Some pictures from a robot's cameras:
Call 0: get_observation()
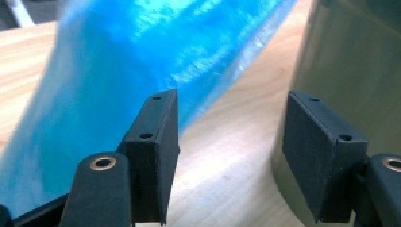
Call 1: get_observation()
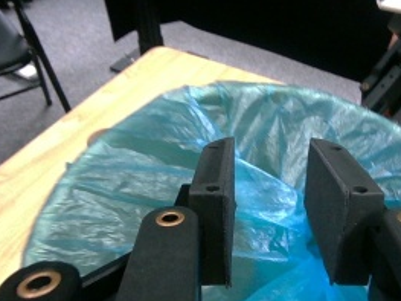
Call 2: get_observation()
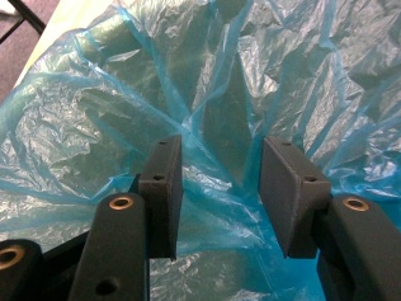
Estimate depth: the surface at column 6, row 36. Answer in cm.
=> About 114.4 centimeters.
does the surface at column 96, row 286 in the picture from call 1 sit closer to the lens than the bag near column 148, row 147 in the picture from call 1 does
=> Yes.
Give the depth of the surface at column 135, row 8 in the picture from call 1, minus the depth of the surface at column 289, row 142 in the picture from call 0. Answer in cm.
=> 135.1 centimeters.
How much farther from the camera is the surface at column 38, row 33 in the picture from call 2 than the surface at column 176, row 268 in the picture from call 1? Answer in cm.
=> 120.6 centimeters.
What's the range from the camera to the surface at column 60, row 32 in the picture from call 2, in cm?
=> About 39.2 centimeters.
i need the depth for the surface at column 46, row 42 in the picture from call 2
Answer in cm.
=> About 39.1 centimeters.
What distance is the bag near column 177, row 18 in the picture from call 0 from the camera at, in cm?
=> About 14.4 centimeters.
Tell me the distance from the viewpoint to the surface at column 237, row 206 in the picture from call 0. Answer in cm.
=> About 24.4 centimeters.
